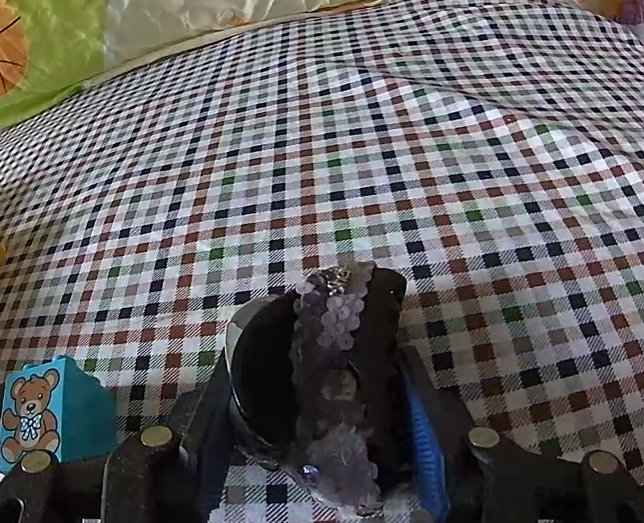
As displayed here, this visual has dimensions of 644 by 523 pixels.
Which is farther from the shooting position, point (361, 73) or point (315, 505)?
point (361, 73)

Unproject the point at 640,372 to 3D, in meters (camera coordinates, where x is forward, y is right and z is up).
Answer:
(0.106, 0.107, -0.038)

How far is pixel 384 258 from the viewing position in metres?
0.157

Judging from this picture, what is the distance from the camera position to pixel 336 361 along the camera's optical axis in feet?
0.333

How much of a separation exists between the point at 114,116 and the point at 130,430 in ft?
0.846

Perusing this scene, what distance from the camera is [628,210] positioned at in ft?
0.483

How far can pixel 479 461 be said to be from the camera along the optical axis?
2.80 inches

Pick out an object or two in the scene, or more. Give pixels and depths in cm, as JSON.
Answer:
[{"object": "checked cloth", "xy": [515, 190], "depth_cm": 16.7}, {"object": "black case", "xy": [332, 379], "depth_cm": 9.8}]

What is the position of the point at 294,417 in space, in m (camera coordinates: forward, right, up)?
(0.093, -0.006, -0.037)

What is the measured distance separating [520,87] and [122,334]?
253 mm

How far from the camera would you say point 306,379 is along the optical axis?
98 millimetres

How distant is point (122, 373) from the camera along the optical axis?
0.144 metres

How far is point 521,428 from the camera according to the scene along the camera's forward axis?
0.107m

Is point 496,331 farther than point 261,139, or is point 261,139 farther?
point 261,139

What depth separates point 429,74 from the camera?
240 millimetres

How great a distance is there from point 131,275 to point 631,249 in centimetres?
21.7

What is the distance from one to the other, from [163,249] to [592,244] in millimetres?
186

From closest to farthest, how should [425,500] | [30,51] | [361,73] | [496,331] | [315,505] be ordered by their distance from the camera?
[425,500] < [315,505] < [496,331] < [361,73] < [30,51]
